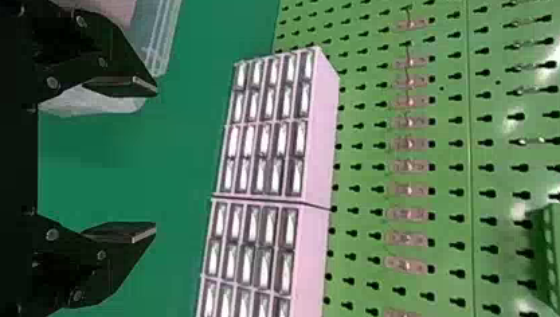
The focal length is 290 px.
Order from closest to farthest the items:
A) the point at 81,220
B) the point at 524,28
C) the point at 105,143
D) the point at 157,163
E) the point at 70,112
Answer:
the point at 70,112 → the point at 81,220 → the point at 105,143 → the point at 157,163 → the point at 524,28

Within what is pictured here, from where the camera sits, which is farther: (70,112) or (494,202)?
(494,202)

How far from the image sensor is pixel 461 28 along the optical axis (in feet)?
2.070

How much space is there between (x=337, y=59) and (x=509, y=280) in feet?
1.951

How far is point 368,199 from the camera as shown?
2.094ft

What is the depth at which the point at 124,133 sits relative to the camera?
47.2 centimetres

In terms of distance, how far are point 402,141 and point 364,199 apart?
0.151m

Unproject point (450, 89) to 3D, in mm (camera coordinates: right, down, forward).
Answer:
(363, -147, 612)

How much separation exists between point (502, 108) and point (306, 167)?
0.399 metres

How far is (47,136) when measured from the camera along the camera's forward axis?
379 millimetres

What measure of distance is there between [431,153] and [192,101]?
20.01 inches

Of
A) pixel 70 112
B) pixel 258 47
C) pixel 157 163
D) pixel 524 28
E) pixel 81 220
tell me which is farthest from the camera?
pixel 258 47

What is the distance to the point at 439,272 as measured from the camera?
543mm

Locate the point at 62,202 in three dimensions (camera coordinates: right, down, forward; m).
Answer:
(-0.297, 0.060, 0.392)

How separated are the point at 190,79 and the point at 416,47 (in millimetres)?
517

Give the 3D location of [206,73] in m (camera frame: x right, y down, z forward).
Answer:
(-0.162, -0.188, 0.638)

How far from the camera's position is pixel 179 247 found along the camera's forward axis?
56.6 cm

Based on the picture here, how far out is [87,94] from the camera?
29.2 centimetres

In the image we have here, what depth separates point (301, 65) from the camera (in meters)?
0.623

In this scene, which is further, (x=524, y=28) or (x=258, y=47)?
(x=258, y=47)

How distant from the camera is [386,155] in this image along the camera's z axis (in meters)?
0.643

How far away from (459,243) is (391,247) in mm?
125

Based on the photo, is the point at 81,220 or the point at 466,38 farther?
the point at 466,38
